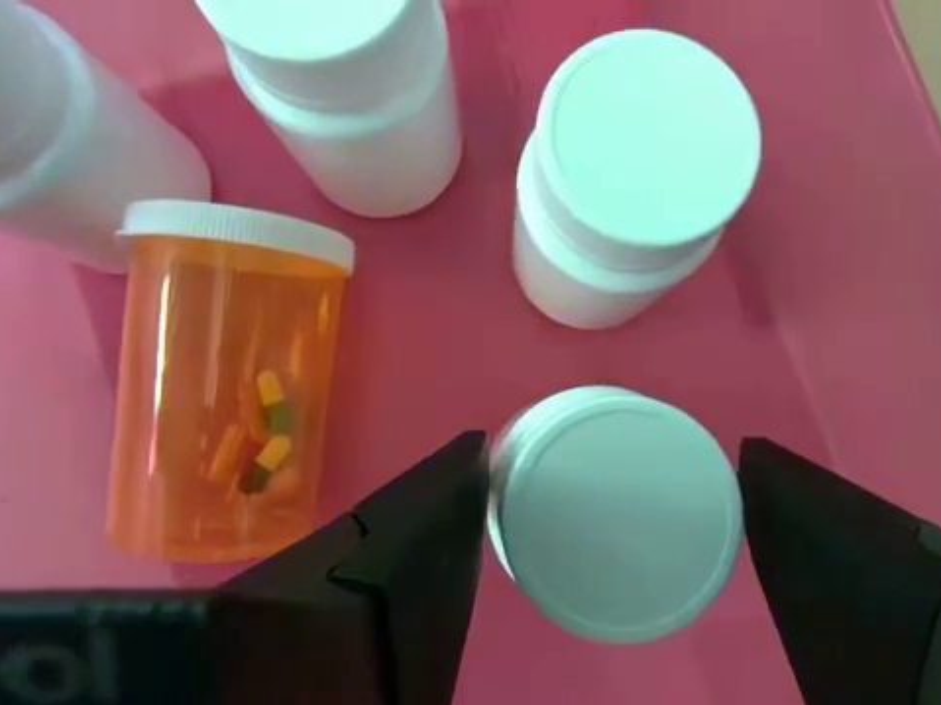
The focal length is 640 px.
**Toward the orange bottle at (228,393): must the white pill bottle at (617,515) shift left or right in the frame? Format: JSON**
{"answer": "left"}

**Should the orange bottle at (228,393) go down or up in the frame in order to reach the white pill bottle at (617,515)? Format: JSON**
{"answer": "down"}

**Is advancing the gripper 2 in too little to take its fingertips up to the orange bottle at (228,393)? Format: JSON**
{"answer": false}

